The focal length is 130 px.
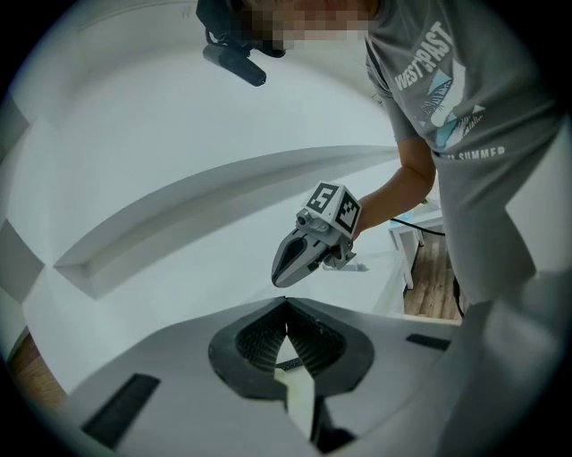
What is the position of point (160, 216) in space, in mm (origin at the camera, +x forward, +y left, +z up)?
(340, 403, 38)

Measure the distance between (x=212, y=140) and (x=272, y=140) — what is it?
0.638ft

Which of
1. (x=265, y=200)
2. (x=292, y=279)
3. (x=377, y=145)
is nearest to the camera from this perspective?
(x=292, y=279)

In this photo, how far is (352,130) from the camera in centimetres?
73.7

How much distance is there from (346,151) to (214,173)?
77.4cm

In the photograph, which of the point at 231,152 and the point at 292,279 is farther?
the point at 231,152

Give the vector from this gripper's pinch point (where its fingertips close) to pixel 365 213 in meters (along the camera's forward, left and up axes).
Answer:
(0.161, -0.168, 0.085)

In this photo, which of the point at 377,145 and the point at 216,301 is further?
the point at 377,145

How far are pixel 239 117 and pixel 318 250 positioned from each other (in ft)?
1.597

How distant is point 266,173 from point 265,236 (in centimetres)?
25.7

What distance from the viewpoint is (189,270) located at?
1.202ft

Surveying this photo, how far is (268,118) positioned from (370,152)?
42.72 inches

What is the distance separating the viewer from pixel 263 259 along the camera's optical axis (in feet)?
1.574

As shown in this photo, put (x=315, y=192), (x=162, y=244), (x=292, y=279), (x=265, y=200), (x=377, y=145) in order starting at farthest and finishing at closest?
(x=377, y=145) > (x=265, y=200) > (x=162, y=244) > (x=315, y=192) > (x=292, y=279)

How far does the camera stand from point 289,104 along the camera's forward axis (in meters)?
0.496

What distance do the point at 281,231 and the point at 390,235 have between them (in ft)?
3.209

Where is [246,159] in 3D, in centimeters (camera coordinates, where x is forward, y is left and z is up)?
(36.2, 11.7, 20.3)

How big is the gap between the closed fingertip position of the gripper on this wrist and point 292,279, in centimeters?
10.5

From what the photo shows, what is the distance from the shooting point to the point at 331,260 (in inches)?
10.28

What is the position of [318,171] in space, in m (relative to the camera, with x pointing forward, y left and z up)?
(0.666, -0.170, 0.297)

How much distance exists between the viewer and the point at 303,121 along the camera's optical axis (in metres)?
0.508

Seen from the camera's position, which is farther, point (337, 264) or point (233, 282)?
point (233, 282)

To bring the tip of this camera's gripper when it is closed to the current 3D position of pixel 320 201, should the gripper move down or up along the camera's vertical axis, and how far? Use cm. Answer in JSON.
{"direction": "up", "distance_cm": 10.0}

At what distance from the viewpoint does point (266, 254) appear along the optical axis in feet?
1.598

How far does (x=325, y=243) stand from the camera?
209 mm

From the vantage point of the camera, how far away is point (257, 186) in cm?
50.7

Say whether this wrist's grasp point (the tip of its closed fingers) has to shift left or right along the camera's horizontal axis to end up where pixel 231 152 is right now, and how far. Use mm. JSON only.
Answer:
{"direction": "left", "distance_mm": 165}
